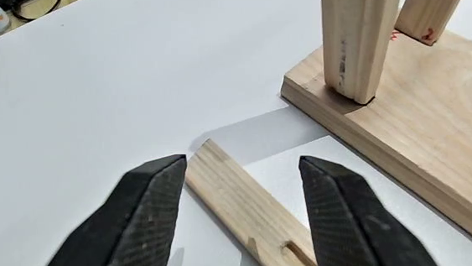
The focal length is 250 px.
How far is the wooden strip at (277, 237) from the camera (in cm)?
16.2
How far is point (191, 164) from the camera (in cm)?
19.2
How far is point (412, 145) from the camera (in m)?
0.178
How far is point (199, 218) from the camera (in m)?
0.191
